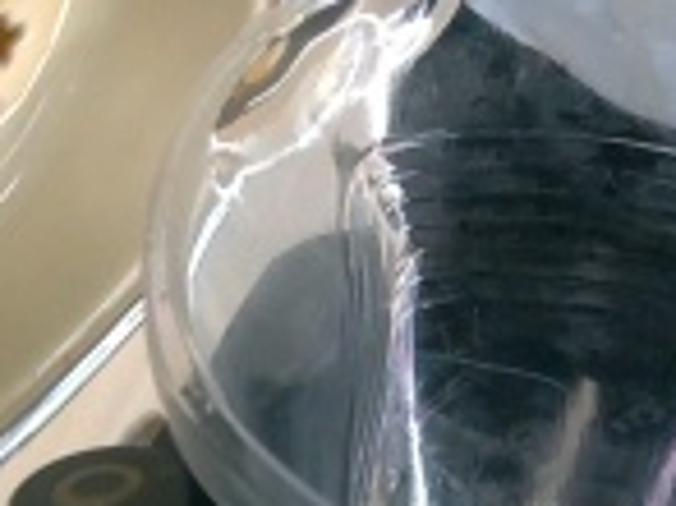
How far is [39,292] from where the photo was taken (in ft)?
0.477

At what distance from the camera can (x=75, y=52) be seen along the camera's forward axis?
6.07 inches

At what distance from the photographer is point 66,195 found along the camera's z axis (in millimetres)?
153

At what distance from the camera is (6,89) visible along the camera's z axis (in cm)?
15.0

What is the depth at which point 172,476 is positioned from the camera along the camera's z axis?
2.92 inches

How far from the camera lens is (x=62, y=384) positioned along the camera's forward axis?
141 millimetres
